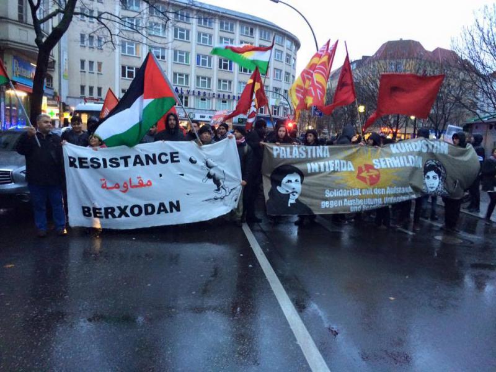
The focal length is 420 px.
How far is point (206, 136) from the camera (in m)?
7.977
